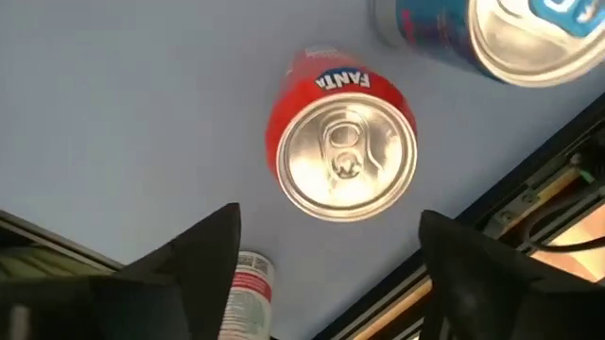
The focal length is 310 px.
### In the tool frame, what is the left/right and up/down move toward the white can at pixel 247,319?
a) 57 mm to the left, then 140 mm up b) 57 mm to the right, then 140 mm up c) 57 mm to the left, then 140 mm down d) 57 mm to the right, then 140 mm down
c

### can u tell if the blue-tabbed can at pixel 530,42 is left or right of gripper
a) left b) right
b

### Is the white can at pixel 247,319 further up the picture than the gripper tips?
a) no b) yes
a

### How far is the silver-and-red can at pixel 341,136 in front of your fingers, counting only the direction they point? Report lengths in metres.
0.014 m.

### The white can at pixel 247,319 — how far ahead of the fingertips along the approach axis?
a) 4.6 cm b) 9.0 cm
b

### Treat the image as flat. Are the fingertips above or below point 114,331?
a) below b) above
b

